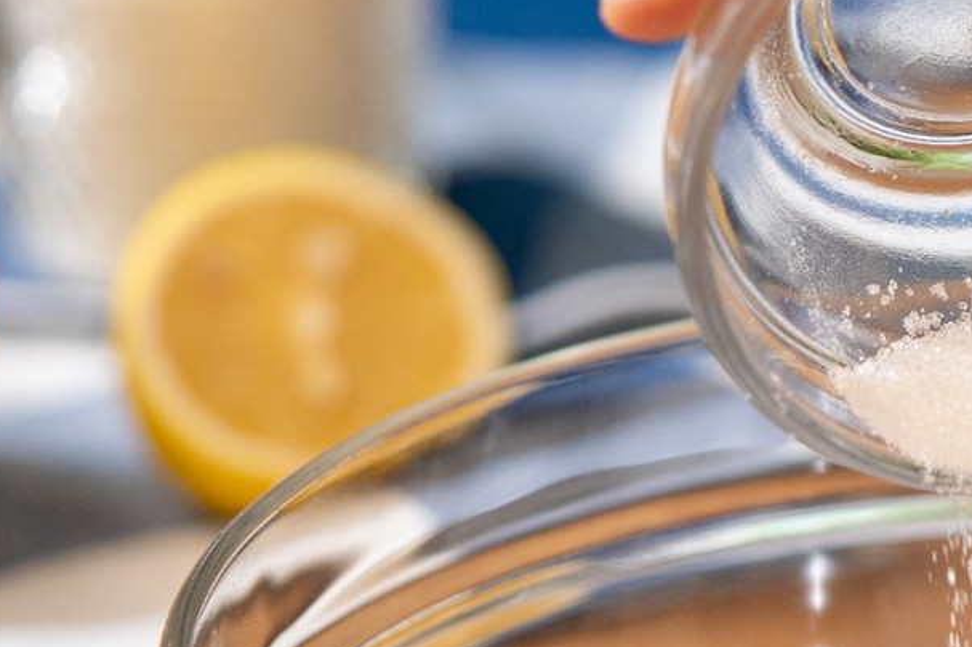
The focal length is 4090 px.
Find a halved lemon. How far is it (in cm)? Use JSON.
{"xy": [293, 313], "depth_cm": 66.8}
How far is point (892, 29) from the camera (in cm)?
45.6
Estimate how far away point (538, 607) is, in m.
0.523
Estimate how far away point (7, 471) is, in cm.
65.3
